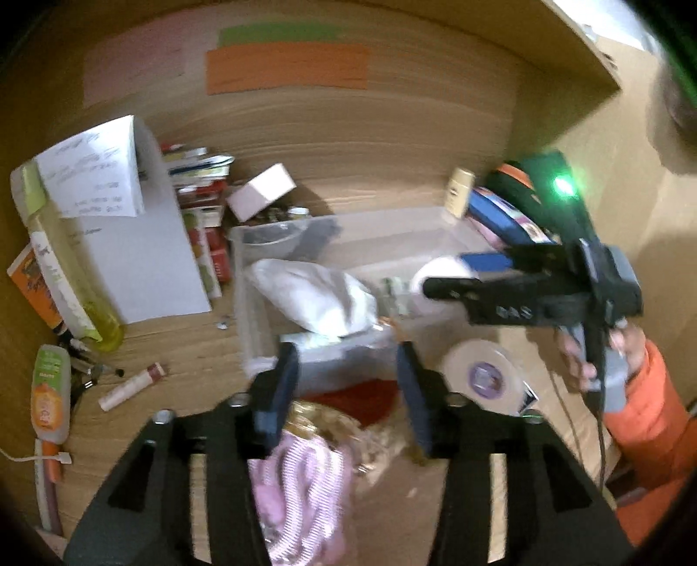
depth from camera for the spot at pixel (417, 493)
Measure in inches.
5.7
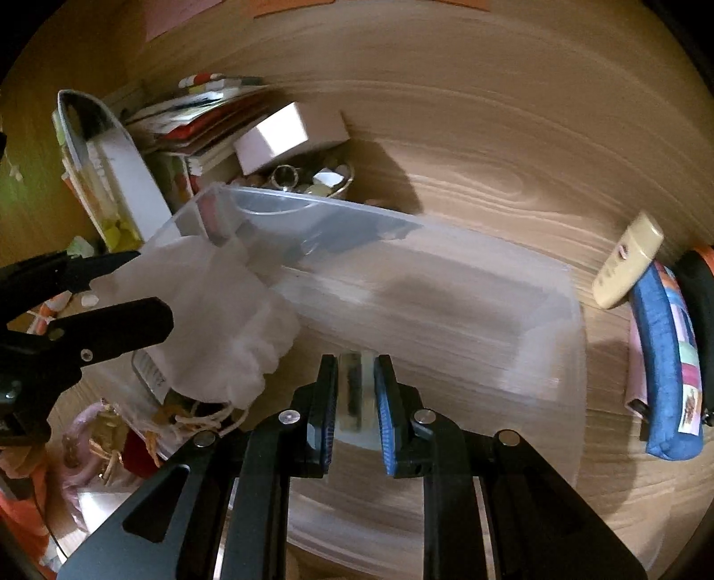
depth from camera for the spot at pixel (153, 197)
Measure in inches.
7.2
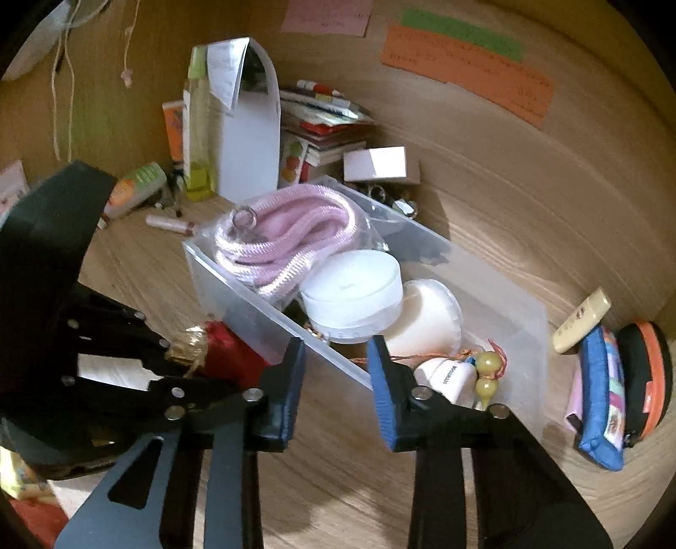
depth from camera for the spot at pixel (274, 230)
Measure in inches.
6.9
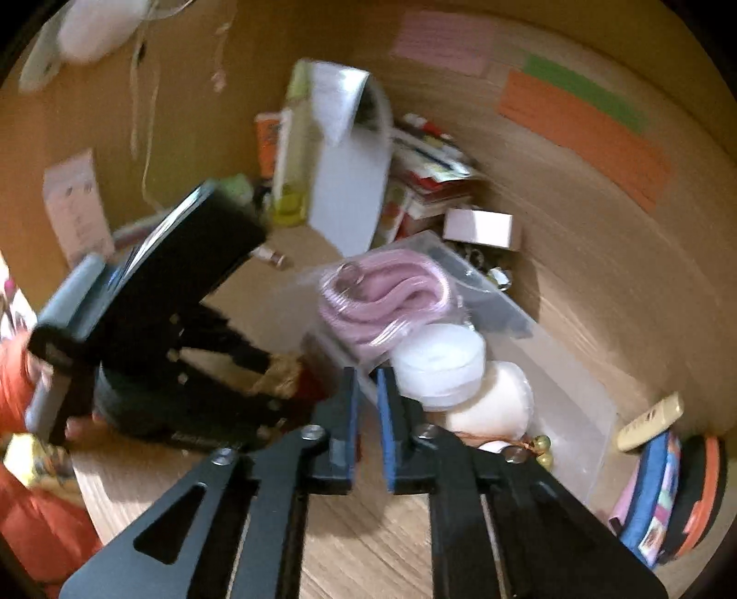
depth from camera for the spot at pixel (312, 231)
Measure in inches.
14.3
